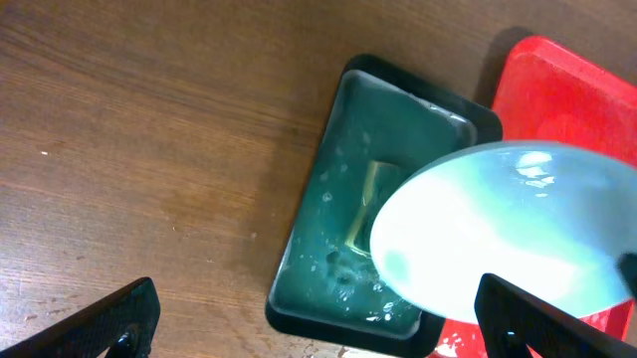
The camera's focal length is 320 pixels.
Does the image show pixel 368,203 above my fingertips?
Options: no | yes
yes

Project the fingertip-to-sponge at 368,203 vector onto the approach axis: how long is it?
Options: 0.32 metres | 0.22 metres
0.22 metres

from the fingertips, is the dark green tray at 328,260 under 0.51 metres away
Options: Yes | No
Yes

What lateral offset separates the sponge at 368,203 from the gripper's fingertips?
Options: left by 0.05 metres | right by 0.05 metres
right by 0.05 metres

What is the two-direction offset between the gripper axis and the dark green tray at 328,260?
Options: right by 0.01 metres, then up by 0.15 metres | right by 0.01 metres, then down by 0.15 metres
right by 0.01 metres, then down by 0.15 metres

